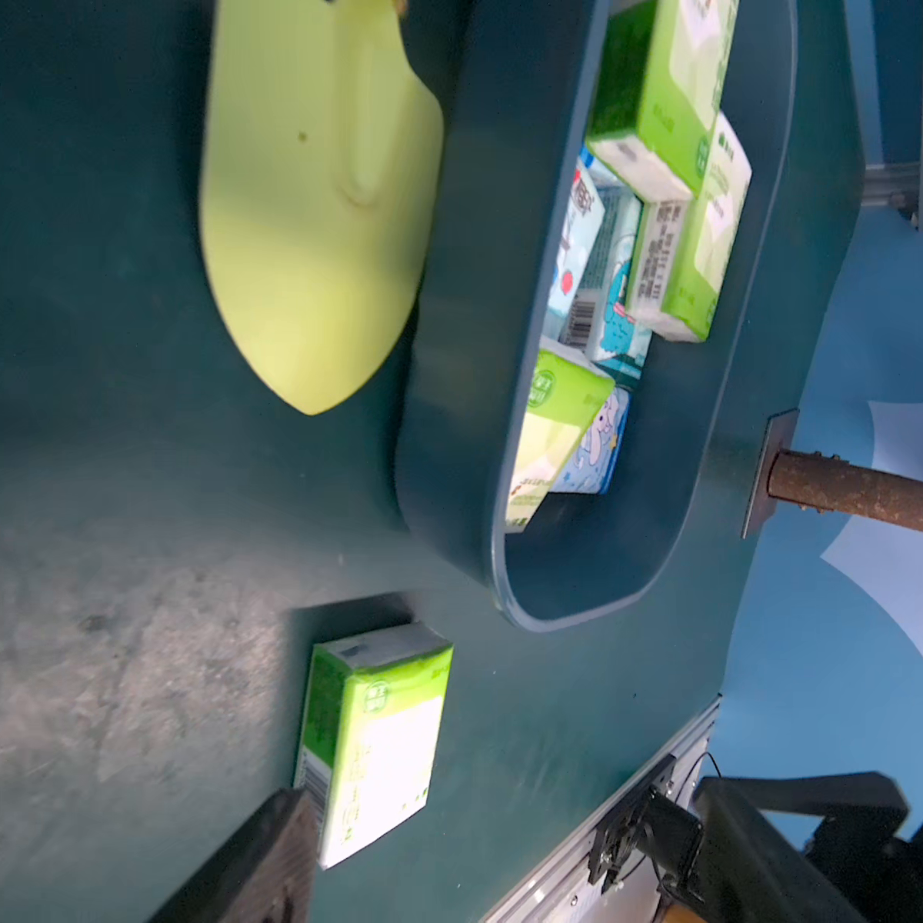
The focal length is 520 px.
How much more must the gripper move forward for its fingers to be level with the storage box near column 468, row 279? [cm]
Around 10.9 cm to go.
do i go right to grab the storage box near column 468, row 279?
No.
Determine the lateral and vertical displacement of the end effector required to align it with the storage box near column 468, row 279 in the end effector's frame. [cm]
It's 1.3 cm to the left and 7.1 cm up.
